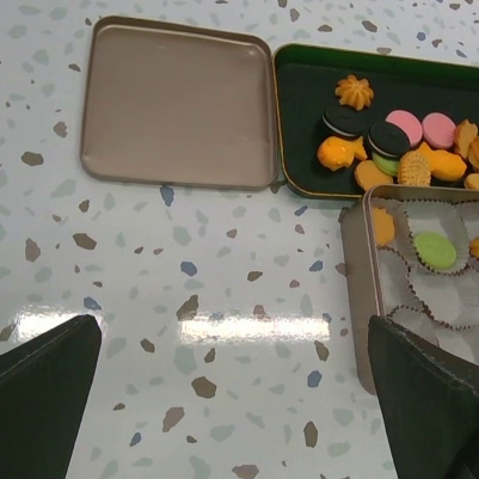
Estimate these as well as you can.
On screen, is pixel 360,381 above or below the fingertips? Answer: below
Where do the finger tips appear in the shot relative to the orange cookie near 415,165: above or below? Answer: below
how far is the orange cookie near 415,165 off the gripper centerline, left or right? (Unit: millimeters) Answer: right by 172
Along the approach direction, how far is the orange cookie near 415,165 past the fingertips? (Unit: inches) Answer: 11.7
